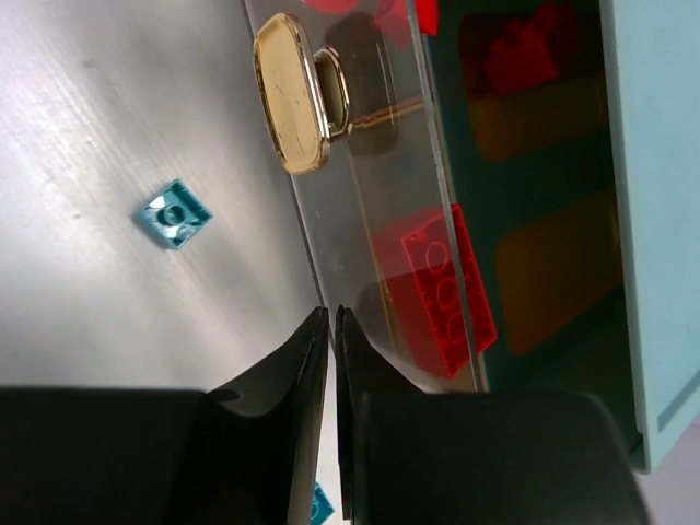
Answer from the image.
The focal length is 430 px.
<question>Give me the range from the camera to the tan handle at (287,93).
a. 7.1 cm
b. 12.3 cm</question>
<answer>b. 12.3 cm</answer>
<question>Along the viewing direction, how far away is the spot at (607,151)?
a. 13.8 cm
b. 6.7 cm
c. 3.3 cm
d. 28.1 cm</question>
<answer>d. 28.1 cm</answer>
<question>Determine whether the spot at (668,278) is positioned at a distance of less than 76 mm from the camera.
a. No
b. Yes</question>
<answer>a. No</answer>
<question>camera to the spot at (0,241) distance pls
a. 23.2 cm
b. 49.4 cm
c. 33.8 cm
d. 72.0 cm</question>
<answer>a. 23.2 cm</answer>
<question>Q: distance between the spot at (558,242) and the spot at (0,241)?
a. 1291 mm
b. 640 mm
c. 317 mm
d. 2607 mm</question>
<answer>c. 317 mm</answer>
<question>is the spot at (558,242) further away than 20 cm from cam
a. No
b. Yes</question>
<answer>b. Yes</answer>
